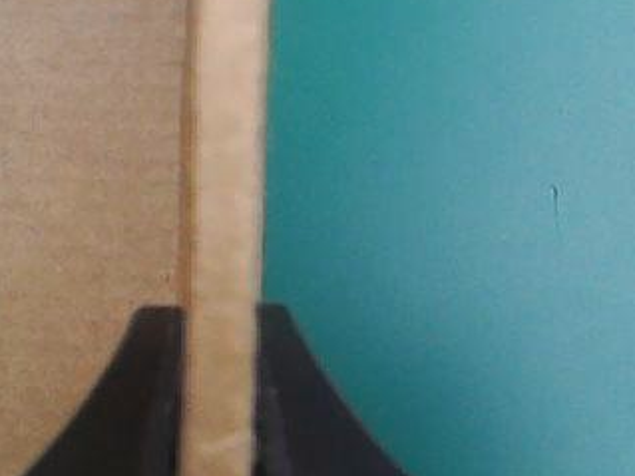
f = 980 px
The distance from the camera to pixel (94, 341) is 6.8 inches.
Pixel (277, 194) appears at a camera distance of 16.6 inches.
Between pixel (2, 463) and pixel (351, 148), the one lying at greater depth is pixel (351, 148).
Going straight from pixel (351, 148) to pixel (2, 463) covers 10.6 inches.
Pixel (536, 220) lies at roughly 15.6 inches from the camera.
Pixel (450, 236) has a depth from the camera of 15.8 inches.
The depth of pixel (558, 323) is 15.0 inches.
